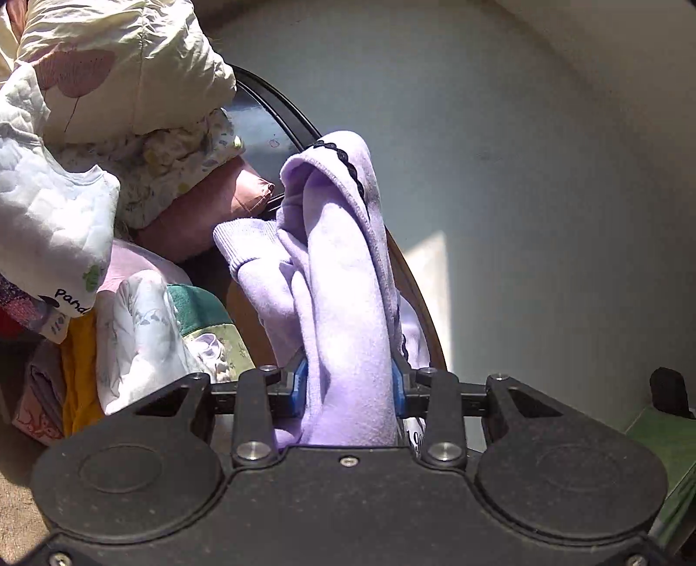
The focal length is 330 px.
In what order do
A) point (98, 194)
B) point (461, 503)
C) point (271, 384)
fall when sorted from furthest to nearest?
point (98, 194) > point (271, 384) > point (461, 503)

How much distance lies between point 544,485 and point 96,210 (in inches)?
13.21

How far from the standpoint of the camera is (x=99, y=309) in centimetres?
26.7

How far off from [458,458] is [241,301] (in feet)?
2.423

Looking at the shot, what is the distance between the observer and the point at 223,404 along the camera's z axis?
0.089 meters

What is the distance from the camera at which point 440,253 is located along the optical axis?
35.79 inches

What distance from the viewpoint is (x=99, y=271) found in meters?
0.205

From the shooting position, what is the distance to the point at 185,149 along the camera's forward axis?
67.5cm

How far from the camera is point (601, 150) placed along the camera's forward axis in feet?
2.912

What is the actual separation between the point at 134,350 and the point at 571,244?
112.4 cm

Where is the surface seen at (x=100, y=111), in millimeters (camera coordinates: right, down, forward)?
(-442, -299, 386)

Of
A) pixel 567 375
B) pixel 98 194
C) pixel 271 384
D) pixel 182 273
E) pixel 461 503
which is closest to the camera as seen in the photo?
pixel 461 503

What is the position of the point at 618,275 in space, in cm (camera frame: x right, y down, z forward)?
(92.6, -1.7, 83.3)

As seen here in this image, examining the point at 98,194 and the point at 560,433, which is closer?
the point at 560,433

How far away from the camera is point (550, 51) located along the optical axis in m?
0.975

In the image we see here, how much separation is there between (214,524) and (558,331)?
3.450 ft

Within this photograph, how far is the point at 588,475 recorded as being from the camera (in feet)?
0.139

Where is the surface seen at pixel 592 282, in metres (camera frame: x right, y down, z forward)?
(0.799, 0.006, 0.849)

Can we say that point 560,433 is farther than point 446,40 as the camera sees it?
No

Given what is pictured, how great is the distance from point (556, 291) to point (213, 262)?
0.985 m

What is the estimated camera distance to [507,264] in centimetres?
88.4

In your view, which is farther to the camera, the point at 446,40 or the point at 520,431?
the point at 446,40

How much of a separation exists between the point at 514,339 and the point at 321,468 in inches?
37.15
